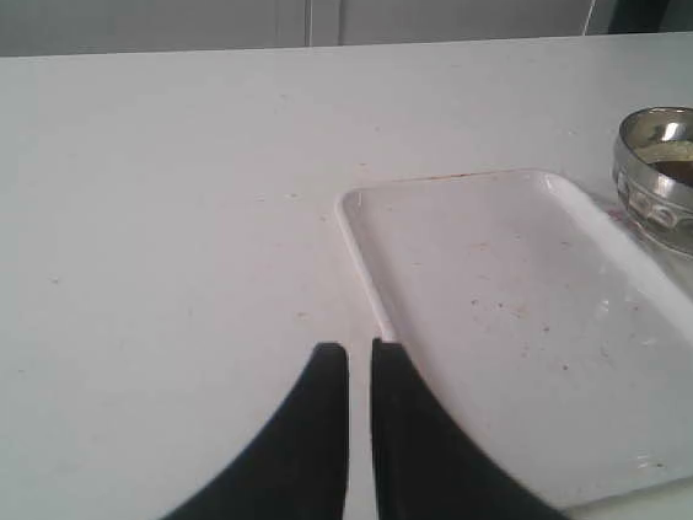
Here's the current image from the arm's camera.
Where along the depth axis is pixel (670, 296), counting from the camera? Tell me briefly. 0.406m, roughly.
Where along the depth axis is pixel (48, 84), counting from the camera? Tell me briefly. 0.616m, roughly.
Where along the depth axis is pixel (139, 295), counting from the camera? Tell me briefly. 0.391m, roughly.
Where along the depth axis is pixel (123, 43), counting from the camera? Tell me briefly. 0.919m, roughly.
